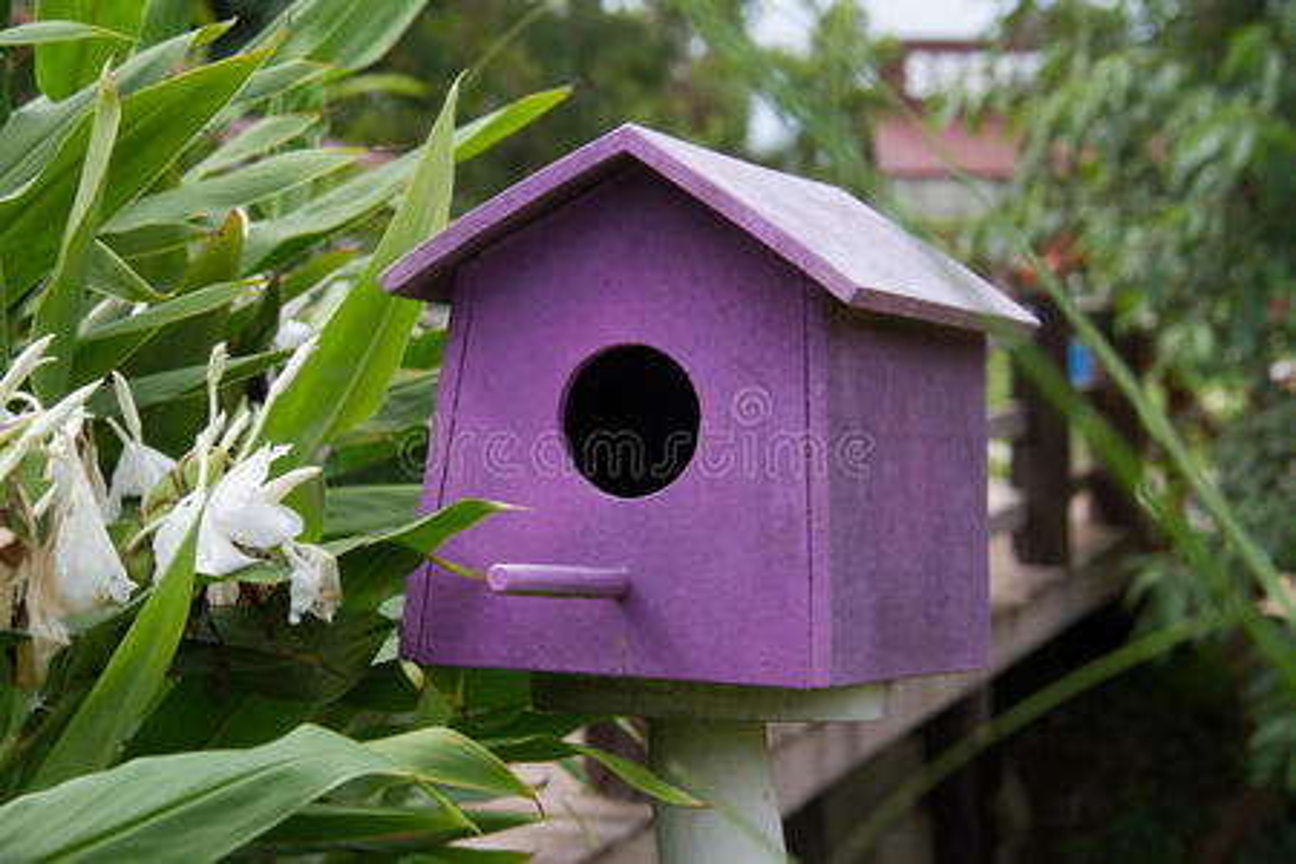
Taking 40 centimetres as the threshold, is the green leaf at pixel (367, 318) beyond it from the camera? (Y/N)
Y
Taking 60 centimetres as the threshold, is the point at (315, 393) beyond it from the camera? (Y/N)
Y
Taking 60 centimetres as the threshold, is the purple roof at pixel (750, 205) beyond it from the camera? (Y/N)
Y
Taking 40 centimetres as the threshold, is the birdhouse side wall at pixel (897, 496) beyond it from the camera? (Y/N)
Y
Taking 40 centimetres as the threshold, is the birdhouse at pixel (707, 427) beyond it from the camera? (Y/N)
Y
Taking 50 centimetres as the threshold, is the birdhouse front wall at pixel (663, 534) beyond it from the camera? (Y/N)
Y
